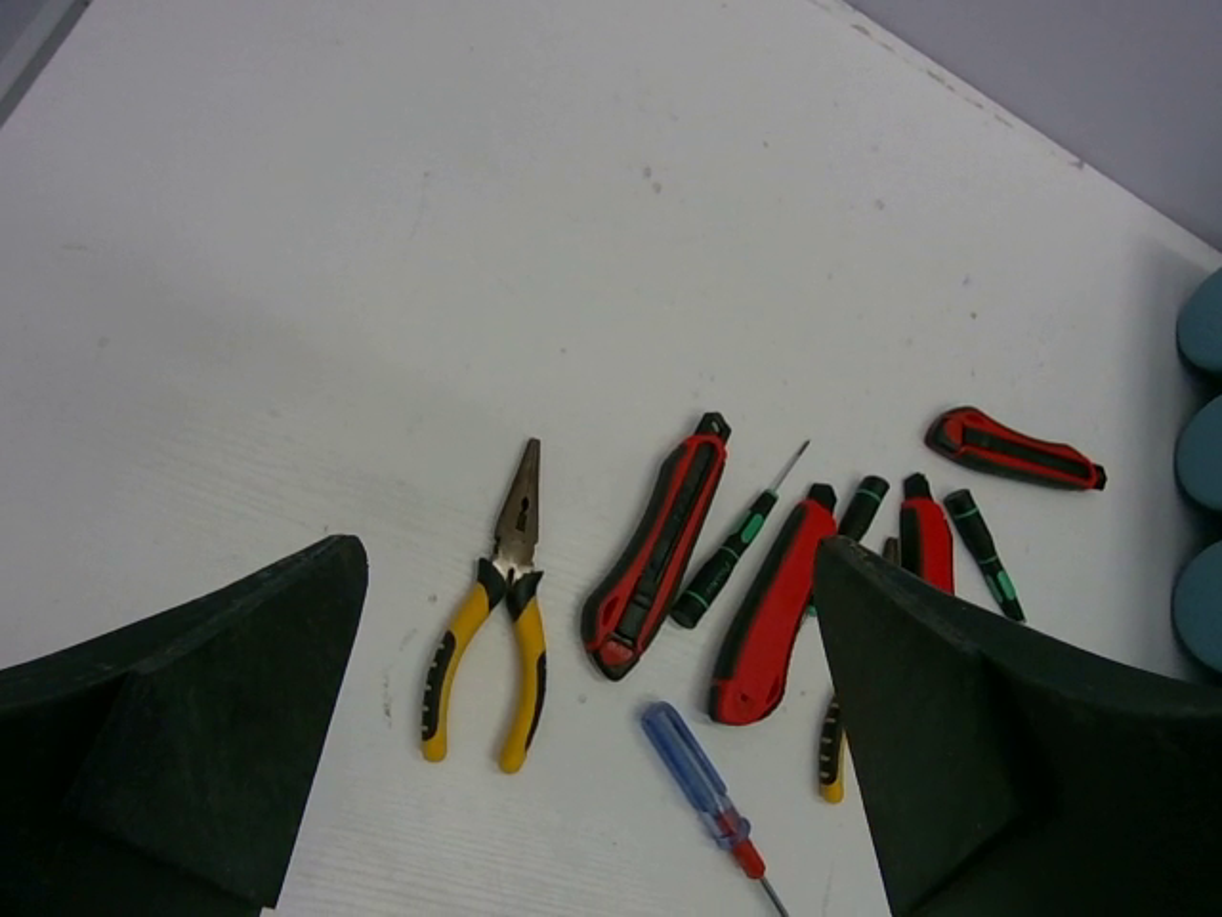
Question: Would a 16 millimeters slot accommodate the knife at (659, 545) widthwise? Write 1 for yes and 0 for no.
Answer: 0

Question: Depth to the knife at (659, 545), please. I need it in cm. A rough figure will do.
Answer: 39 centimeters

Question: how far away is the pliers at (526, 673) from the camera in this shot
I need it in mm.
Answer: 361 millimeters

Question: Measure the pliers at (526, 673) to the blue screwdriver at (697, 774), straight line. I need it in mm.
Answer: 105 millimeters

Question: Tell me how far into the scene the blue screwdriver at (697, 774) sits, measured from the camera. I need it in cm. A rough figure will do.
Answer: 38 centimeters

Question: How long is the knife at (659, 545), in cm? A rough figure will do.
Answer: 15 centimeters

